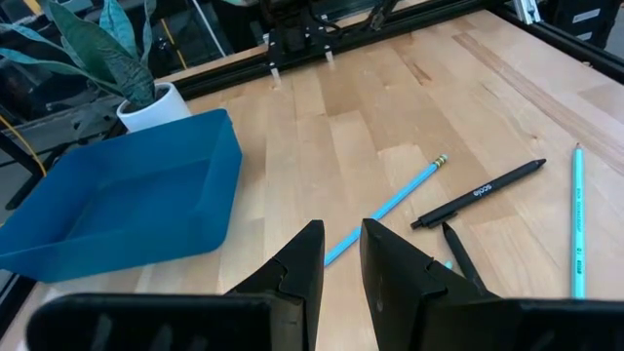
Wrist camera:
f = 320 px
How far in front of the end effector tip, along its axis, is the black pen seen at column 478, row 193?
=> 17.0 centimeters.
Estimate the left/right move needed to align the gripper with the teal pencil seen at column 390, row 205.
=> Right by 6.4 centimeters.
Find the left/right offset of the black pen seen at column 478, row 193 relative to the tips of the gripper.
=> Right by 13.9 centimeters.
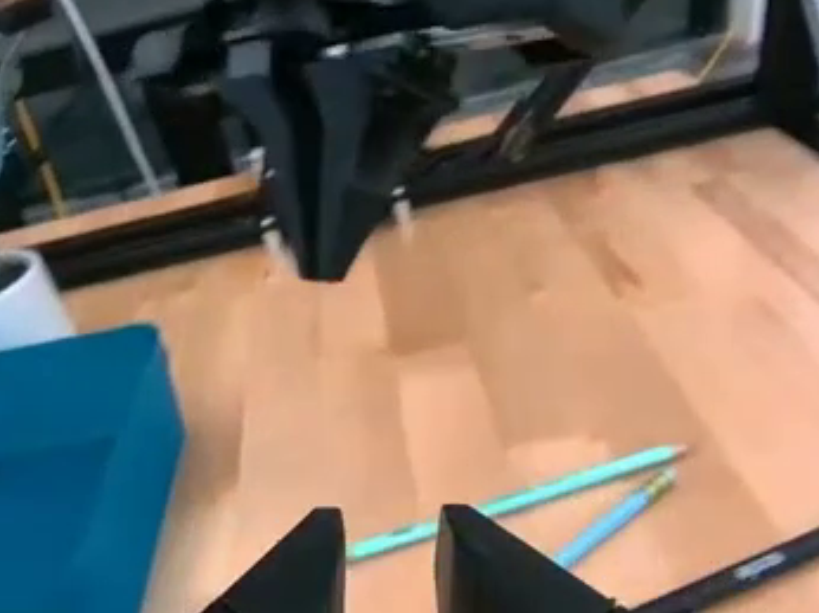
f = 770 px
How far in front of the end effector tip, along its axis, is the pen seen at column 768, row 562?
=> 15.9 centimeters.
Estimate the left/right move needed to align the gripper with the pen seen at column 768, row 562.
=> Right by 16.0 centimeters.
